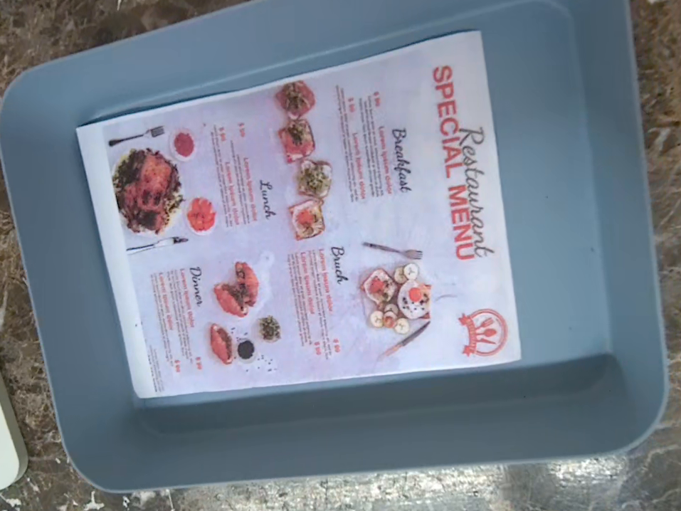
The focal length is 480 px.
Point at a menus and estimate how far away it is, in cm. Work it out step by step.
Position in the image: (297, 205)
Opposite edges: (104, 251), (501, 195)
Apparent span = √((501 - 104)² + (251 - 195)²) = 401 px
Actual span ≈ 20.8 cm
Depth = focal length · actual span / apparent span = 480 · 20.8 / 401 = 24.9 cm
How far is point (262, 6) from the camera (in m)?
0.190
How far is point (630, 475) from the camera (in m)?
0.223
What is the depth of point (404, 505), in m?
0.246
